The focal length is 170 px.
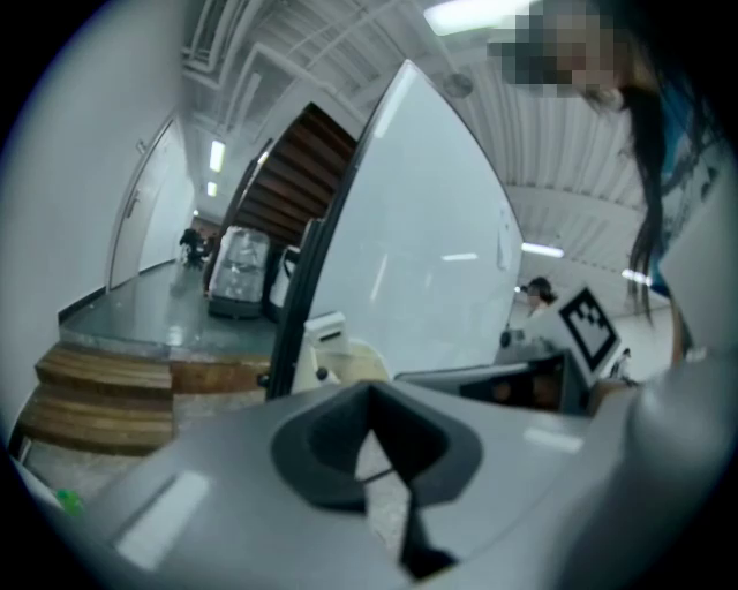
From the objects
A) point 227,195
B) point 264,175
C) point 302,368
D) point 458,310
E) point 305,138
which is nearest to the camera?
point 302,368

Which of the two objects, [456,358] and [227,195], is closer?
[456,358]

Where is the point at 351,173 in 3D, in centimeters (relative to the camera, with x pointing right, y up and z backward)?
(-3.5, 20.5, -25.5)

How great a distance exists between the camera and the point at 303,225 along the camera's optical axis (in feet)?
9.873

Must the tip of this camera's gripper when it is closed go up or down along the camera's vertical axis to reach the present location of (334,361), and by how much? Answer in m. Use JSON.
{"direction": "down", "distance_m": 0.044}

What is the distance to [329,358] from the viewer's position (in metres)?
0.238

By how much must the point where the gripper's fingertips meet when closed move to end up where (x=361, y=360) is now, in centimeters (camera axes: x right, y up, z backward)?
(-2.5, -5.4, -16.7)

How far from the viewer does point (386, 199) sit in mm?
305

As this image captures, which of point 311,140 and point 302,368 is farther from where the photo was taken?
point 311,140

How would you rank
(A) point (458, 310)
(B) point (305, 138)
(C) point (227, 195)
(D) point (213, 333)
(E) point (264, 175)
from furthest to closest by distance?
1. (C) point (227, 195)
2. (E) point (264, 175)
3. (B) point (305, 138)
4. (D) point (213, 333)
5. (A) point (458, 310)

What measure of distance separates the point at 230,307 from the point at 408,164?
7.764 feet

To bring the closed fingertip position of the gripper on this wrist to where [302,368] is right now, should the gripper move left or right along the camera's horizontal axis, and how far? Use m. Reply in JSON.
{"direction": "left", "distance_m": 0.121}

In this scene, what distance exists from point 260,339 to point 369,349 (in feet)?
5.942

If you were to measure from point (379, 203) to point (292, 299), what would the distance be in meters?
0.227

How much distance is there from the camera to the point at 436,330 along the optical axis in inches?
18.66

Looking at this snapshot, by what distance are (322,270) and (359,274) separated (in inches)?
2.67

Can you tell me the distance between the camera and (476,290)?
59.5cm

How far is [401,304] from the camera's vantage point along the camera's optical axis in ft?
1.223

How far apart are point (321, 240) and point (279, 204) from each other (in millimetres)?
2913

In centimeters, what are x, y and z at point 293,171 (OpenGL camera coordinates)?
(-110.8, 175.8, -201.6)

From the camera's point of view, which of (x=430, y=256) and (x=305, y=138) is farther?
(x=305, y=138)

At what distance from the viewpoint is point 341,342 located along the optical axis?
0.244m

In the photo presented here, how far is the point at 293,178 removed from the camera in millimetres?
2059

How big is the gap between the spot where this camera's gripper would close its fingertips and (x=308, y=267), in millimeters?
190

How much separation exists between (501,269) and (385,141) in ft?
2.558

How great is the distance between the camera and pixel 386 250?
1.068 ft

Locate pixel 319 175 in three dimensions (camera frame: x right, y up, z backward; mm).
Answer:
(-743, 1712, -2133)
